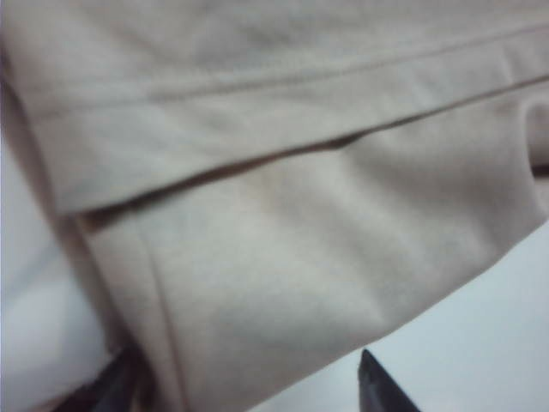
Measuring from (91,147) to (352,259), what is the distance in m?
0.087

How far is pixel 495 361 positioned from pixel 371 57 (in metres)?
0.130

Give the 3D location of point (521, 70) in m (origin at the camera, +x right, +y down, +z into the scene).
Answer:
(0.101, -0.058, 0.165)

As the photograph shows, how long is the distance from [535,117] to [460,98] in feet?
0.121

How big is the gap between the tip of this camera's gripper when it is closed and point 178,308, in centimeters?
2.4

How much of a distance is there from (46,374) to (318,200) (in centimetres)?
9.1

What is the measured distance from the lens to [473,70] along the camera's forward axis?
15.7cm

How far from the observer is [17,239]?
9.7 cm

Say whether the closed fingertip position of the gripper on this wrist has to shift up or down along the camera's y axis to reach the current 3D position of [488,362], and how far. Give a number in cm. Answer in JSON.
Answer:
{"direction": "down", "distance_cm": 2.5}

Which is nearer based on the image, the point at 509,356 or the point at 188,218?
the point at 188,218

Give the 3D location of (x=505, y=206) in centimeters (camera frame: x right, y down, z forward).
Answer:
(9.0, 0.0, 15.7)

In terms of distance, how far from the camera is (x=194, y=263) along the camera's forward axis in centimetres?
11.1

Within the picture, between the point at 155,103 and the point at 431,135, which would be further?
the point at 431,135

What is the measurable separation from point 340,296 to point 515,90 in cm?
11.8

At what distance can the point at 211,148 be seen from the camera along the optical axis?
0.116 meters

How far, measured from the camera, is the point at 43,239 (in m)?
0.099

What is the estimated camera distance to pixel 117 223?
104 mm

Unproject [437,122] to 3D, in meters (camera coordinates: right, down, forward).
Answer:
(0.060, -0.033, 0.150)

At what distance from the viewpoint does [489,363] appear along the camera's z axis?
15.8 cm

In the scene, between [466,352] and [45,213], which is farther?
[466,352]

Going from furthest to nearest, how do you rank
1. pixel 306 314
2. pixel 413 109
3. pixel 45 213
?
pixel 413 109, pixel 306 314, pixel 45 213

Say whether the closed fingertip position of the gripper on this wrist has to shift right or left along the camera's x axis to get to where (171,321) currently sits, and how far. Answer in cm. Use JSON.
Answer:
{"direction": "left", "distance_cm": 2.1}

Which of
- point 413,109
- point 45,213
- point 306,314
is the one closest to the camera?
point 45,213

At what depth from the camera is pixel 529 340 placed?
167 millimetres

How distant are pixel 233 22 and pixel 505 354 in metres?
0.163

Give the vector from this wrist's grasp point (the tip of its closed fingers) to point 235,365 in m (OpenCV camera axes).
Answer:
(-0.004, 0.007, 0.016)

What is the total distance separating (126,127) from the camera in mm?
104
